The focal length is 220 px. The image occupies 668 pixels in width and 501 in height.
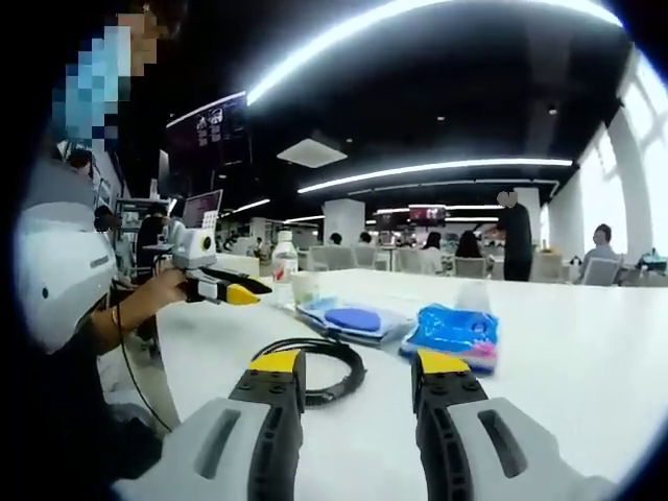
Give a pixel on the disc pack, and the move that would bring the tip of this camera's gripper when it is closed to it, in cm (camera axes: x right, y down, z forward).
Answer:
(352,318), offset (-1.8, 6.3, 26.0)

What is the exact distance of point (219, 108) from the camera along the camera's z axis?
2.313 ft

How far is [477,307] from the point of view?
26.1cm

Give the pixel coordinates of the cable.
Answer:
(318, 365)

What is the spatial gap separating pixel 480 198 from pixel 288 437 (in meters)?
5.83

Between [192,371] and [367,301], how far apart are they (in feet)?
1.57

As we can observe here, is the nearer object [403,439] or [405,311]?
[403,439]

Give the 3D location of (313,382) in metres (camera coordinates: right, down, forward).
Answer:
(-0.045, 0.138, 0.205)

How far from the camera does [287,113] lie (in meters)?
2.76

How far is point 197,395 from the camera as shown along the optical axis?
141 millimetres

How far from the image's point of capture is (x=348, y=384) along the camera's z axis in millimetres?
199

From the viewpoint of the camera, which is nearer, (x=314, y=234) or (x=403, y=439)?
(x=403, y=439)

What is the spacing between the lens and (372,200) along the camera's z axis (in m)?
5.39

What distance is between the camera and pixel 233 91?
191.0 cm

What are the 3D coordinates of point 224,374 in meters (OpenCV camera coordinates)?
(-0.149, 0.138, 0.192)

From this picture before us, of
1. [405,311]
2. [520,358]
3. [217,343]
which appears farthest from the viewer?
[405,311]

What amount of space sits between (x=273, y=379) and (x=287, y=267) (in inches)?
17.59

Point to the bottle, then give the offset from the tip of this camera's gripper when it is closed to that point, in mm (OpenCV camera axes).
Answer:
[285, 269], offset (-174, -18, 365)

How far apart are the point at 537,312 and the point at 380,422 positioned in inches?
19.71

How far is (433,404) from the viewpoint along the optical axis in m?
0.06
